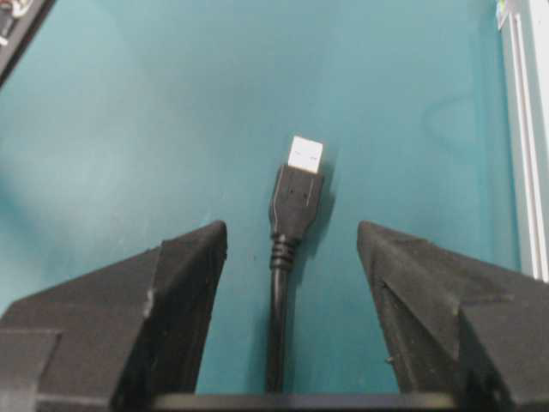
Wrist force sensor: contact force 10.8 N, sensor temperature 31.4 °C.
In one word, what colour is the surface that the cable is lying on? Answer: Teal.
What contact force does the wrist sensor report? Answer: The wrist sensor reports a contact force of 10.8 N.
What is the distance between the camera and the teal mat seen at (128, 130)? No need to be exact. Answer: approx. 21 centimetres
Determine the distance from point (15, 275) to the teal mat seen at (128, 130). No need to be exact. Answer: approx. 7 centimetres
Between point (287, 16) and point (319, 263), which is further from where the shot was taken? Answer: point (287, 16)
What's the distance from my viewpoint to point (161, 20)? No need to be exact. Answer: approx. 24 centimetres
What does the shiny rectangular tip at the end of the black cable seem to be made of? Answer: It seems to be made of metal.
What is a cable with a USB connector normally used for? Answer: It is normally used to connect devices for power or data.
